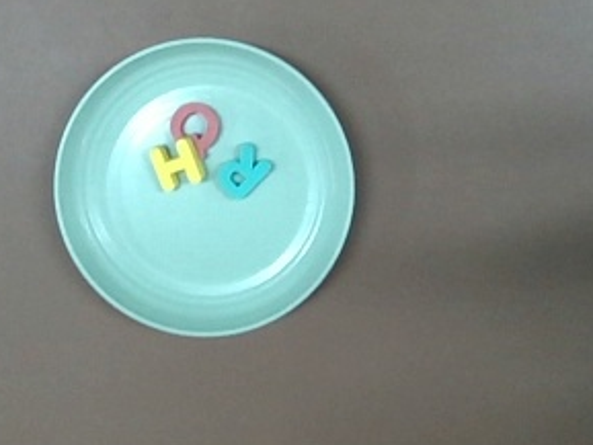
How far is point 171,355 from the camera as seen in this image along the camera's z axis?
0.569m

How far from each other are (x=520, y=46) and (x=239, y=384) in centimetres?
30.5

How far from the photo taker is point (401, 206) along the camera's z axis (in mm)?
557

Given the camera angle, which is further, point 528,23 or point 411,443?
point 411,443

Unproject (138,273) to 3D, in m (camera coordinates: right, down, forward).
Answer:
(-0.110, 0.035, 0.548)

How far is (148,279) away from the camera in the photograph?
1.801ft

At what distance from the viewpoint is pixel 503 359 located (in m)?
0.577

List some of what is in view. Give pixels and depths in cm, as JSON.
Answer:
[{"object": "green plate", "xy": [195, 271], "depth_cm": 55.2}]

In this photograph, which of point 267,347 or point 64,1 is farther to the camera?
point 267,347

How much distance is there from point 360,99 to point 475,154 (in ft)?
0.287

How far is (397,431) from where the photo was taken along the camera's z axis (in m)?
0.583

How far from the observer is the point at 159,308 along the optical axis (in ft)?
1.790

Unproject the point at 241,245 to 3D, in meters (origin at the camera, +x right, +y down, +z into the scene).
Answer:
(-0.039, 0.015, 0.550)

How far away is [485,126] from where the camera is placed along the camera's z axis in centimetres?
55.0

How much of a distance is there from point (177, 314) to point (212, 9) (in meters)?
0.210

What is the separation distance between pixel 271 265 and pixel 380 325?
8.9 centimetres

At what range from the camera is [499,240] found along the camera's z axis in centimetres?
56.3
